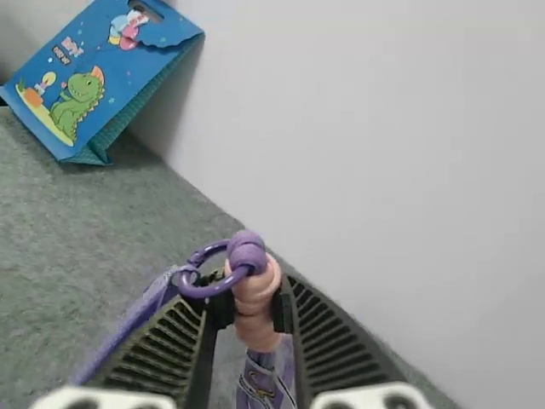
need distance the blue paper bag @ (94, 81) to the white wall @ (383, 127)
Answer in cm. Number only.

39.5

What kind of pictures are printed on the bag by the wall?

Cartoon characters, including a dinosaur

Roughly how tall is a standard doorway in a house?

About two metres

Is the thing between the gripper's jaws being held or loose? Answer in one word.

Held

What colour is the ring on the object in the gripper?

The ring is purple.

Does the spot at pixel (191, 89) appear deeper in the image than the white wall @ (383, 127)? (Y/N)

Y.

